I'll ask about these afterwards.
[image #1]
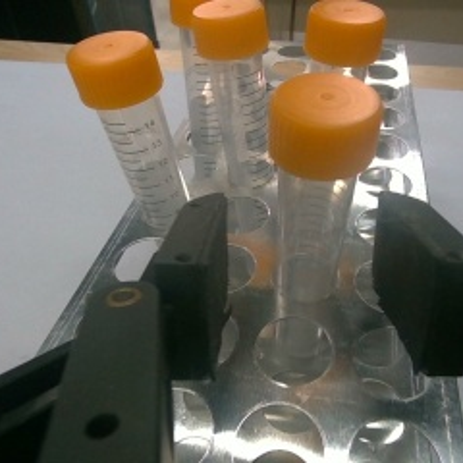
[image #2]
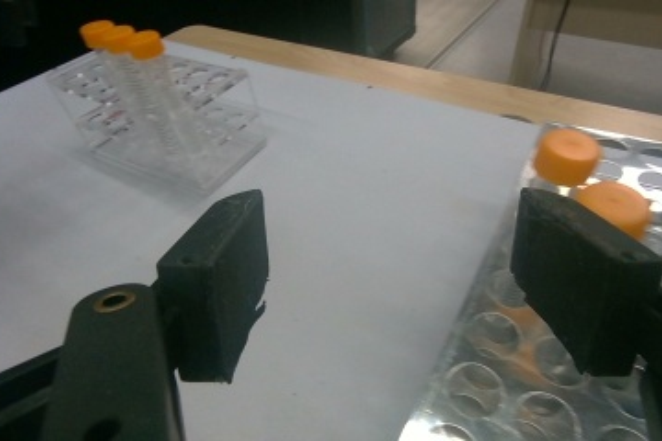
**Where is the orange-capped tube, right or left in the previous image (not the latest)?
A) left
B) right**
B

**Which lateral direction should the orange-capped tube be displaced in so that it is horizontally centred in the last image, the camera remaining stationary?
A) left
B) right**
B

